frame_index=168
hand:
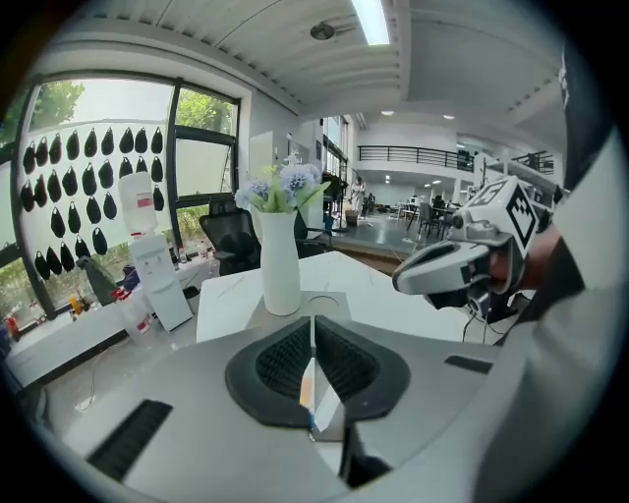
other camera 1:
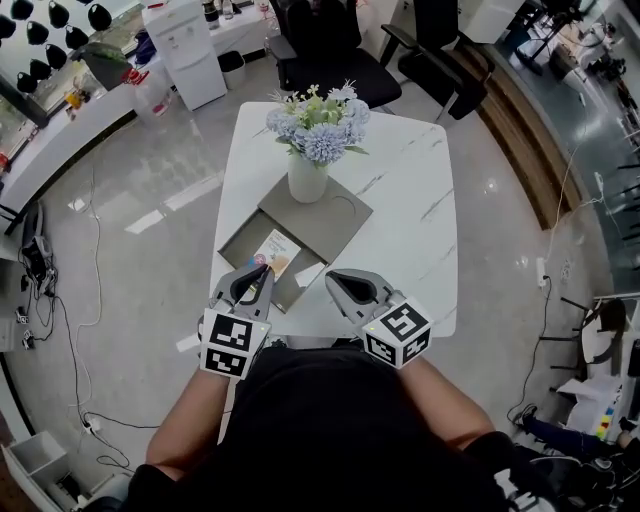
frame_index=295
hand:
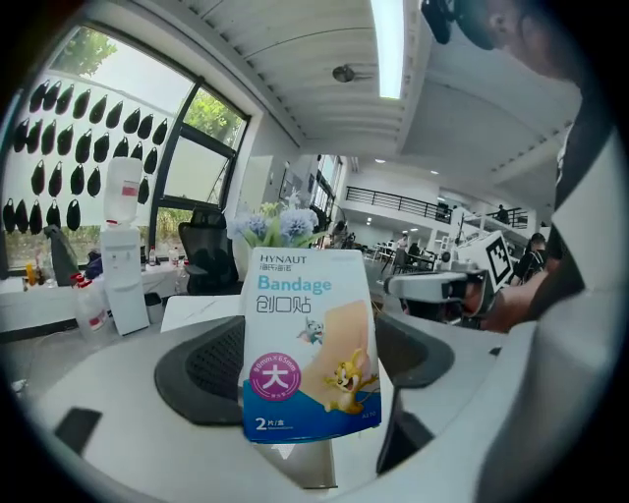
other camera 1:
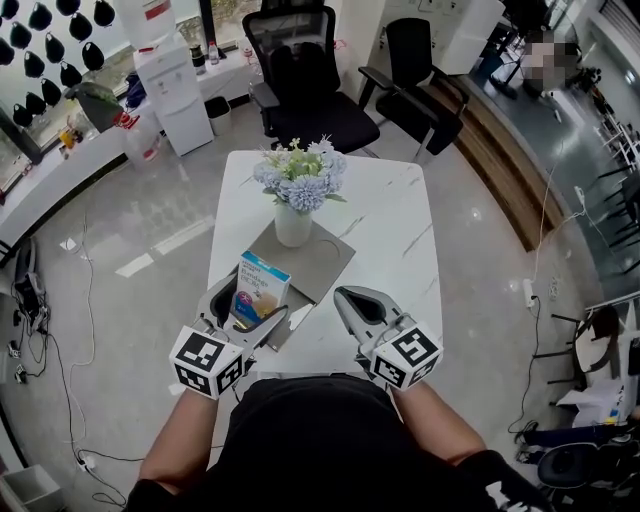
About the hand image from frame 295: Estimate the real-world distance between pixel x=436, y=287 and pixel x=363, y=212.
Measured point to point, pixel x=436, y=287 and pixel x=363, y=212 are 5.90 m apart.
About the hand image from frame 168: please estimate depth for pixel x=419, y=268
Measured from the camera, pixel x=419, y=268 is 0.13 m away.
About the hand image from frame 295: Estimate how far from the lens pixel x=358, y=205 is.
Pixel x=358, y=205 sits 5.54 m from the camera.
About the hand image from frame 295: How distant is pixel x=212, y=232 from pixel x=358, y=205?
The distance separating pixel x=358, y=205 and pixel x=212, y=232 is roughly 5.32 m.
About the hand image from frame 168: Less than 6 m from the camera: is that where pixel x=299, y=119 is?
yes
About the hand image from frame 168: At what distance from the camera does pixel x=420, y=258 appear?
Pixel x=420, y=258 lies at roughly 0.15 m from the camera.
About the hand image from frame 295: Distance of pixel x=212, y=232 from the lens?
Measured from the camera, pixel x=212, y=232 is 1.21 m away.
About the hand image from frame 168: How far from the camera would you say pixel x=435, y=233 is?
The camera depth at pixel x=435, y=233 is 3.42 m.
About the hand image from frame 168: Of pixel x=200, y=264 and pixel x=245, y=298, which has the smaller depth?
Measured from the camera, the closer of pixel x=200, y=264 and pixel x=245, y=298 is pixel x=245, y=298.
